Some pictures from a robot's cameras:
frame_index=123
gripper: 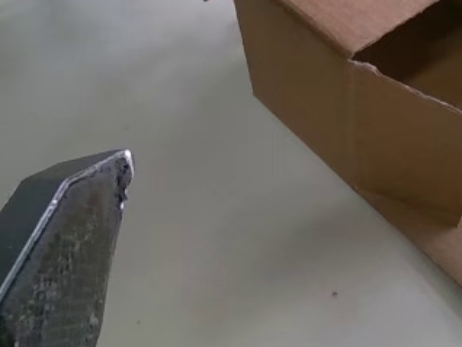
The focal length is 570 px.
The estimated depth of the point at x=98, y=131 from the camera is 9 in.
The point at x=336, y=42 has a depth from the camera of 6 in.
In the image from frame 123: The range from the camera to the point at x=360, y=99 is 6 in.
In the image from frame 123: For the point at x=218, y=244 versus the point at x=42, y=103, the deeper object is the point at x=42, y=103.
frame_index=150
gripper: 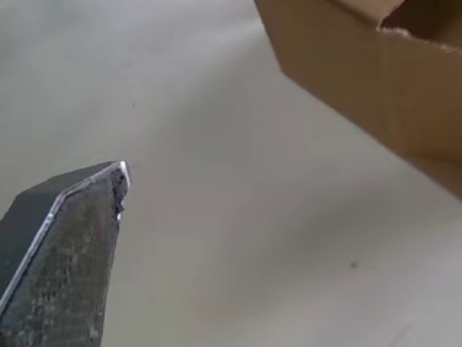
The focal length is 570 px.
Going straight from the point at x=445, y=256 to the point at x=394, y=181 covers 1 in.
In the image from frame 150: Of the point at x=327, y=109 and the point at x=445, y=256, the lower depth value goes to the point at x=445, y=256.
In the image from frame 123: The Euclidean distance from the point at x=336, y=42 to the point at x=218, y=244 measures 3 in.
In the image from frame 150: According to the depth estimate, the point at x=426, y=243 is 6 in from the camera.
